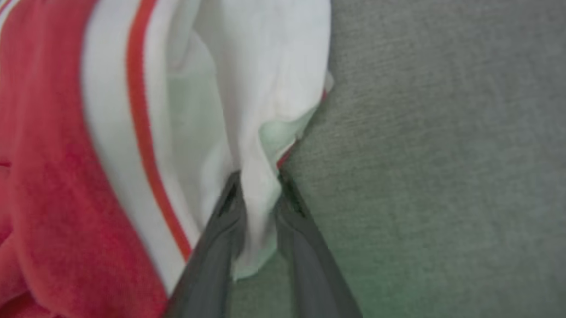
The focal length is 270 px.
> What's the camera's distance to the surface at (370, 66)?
About 10 cm from the camera.
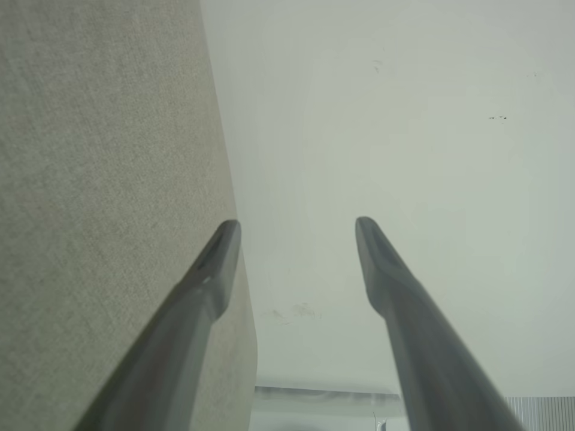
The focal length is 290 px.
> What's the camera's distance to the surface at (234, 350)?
About 44 cm from the camera.
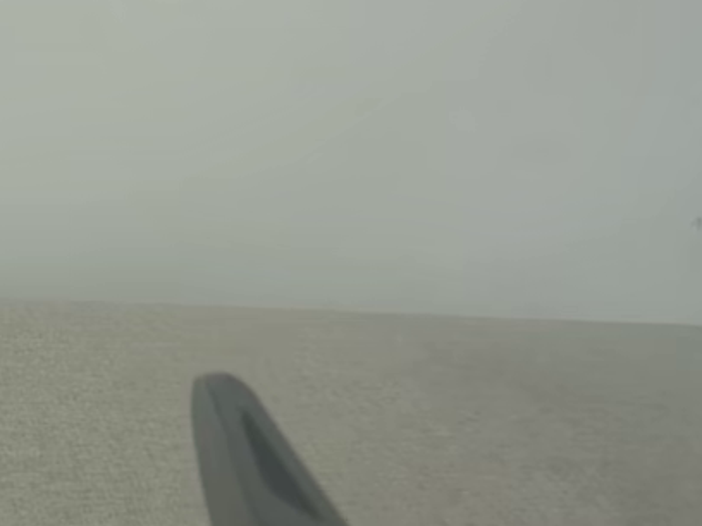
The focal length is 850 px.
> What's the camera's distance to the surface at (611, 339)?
About 61 cm from the camera.
